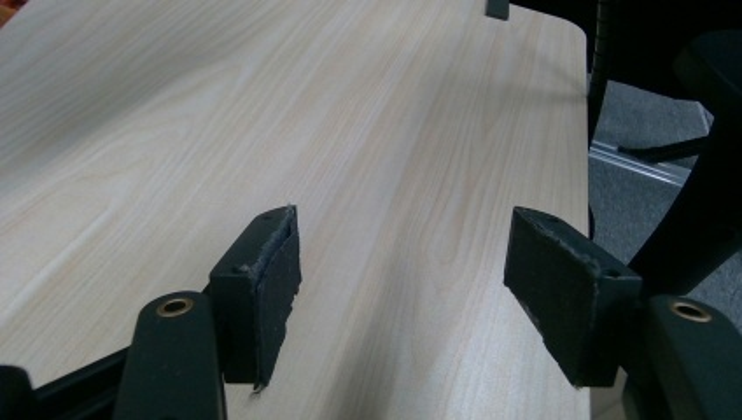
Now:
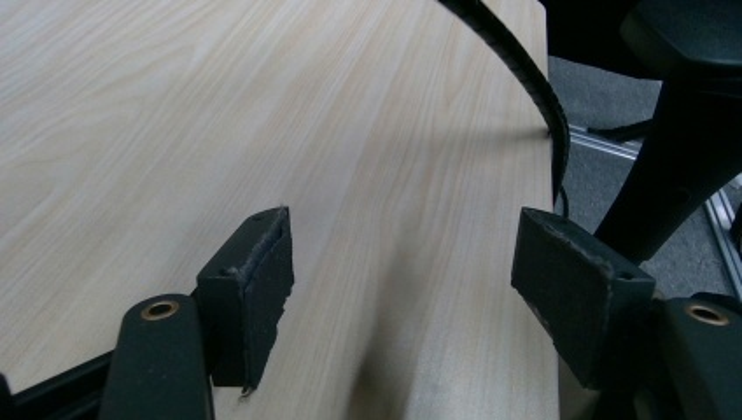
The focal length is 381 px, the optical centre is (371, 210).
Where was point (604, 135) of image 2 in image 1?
[635, 155]
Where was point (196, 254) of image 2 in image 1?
hidden
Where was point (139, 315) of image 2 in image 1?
on the gripper
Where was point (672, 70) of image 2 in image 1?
[720, 104]
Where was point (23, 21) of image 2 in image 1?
[87, 39]
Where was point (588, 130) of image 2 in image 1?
[619, 149]
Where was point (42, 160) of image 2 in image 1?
[100, 174]
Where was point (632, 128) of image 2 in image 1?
[666, 149]
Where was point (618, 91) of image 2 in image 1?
[652, 110]
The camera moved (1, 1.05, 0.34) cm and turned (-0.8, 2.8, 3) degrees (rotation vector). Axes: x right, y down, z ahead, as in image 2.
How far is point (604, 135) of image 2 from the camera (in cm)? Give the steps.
Same point in image 1: (635, 155)
Lens distortion: small
Without the rotation = (635, 155) rotated by (0.8, -2.8, -3) degrees = (606, 139)
Shift in y = 139 - 135 = 4 px, too small to triangulate
Depth by eye ≈ 130.3 cm
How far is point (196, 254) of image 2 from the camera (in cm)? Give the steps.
Same point in image 1: hidden, so can't triangulate
Depth by eye ≈ 16.0 cm
